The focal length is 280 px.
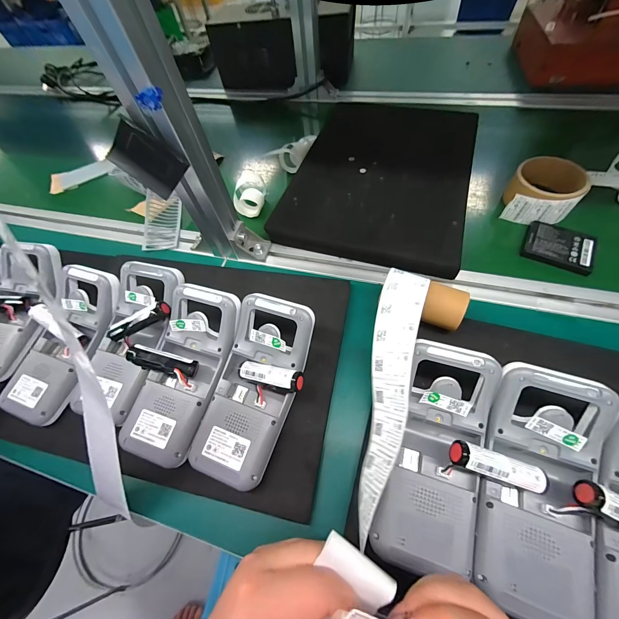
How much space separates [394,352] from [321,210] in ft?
0.781

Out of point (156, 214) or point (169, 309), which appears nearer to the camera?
point (169, 309)

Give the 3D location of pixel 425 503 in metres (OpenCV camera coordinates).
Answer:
(0.090, 0.150, 0.213)

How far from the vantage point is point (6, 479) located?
16.05 inches

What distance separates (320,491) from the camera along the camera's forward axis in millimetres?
250

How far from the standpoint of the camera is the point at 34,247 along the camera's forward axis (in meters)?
0.342

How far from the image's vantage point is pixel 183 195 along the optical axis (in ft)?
1.012

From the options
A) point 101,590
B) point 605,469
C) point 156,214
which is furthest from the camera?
point 101,590

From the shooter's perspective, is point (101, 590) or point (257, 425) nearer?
point (257, 425)

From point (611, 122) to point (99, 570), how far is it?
1.685m

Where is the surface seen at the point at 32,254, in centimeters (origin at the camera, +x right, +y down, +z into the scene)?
(-34.3, -6.9, 34.2)

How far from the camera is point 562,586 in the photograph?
184mm

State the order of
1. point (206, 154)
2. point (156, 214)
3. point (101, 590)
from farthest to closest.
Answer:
1. point (101, 590)
2. point (156, 214)
3. point (206, 154)

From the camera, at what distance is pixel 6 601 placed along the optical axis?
406 millimetres

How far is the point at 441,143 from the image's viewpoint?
0.432 meters

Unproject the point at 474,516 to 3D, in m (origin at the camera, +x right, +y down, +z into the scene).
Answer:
(0.126, 0.157, 0.210)

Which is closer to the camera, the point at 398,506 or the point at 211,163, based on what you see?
the point at 398,506

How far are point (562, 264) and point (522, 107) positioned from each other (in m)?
0.394

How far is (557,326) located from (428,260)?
15.6cm

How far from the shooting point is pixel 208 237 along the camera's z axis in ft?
1.203

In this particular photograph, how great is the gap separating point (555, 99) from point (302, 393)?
69.0cm

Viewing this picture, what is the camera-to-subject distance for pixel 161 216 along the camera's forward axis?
458mm

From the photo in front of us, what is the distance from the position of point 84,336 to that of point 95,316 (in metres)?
0.028
